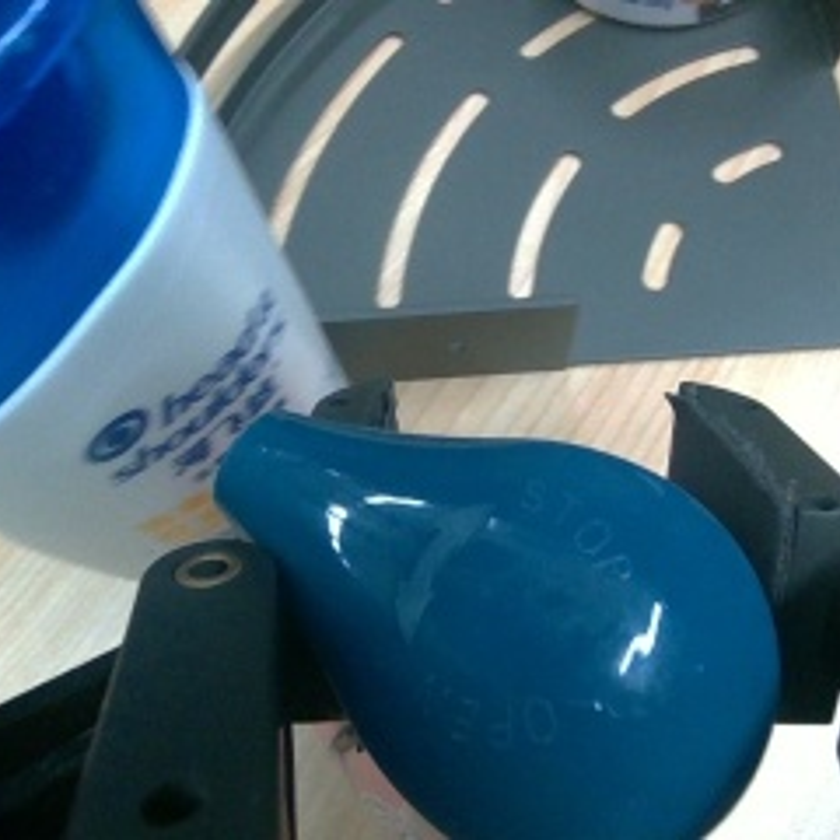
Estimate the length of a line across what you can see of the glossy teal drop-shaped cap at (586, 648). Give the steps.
Actual span ≈ 4.8 cm
Edges: (301, 618), (774, 669)
Span in pixels = √((774 - 301)² + (669 - 618)²) = 476 px
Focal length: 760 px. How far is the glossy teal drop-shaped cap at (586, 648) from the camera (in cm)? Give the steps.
Depth = focal length × actual span / span in pixels = 760 × 4.8 / 476 = 7.7 cm
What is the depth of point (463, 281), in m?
0.235
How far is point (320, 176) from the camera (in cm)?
25.1
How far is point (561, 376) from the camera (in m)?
0.224
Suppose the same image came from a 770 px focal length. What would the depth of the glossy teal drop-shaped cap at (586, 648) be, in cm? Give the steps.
Depth = focal length × actual span / span in pixels = 770 × 4.8 / 476 = 7.8 cm
